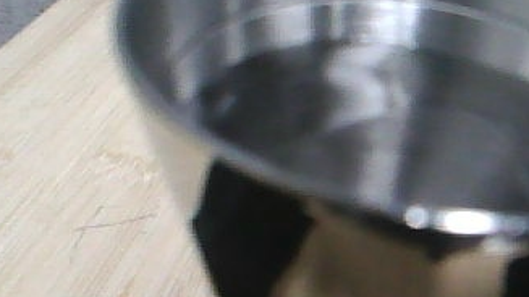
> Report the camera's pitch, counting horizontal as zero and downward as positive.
~36°
